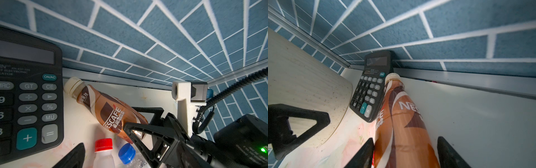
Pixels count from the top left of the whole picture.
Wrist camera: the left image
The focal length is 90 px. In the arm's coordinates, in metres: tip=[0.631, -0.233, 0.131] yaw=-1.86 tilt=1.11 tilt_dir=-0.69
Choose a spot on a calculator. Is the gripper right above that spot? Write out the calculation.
Calculator: pixel (28, 94)
Going straight down, the gripper lands at: (95, 147)
Offset right in the picture ≈ -0.102 m
Offset up in the picture ≈ 0.059 m
Picture right, in the arm's axes = (cos(yaw), sin(yaw)) = (cos(-1.86), sin(-1.86)) = (-0.285, -0.958)
Picture up, in the arm's axes = (-sin(yaw), cos(yaw)) = (0.958, -0.285)
Move = offset right * picture right + offset up * picture up = -0.102 * (-0.285, -0.958) + 0.059 * (0.958, -0.285) = (0.086, 0.081) m
Target = tip + move = (0.631, -0.233) + (0.086, 0.081) = (0.717, -0.152) m
Distance to move = sqrt(0.086^2 + 0.081^2) = 0.118 m
Lined up (within 0.02 m)? 0.118 >= 0.02, so no
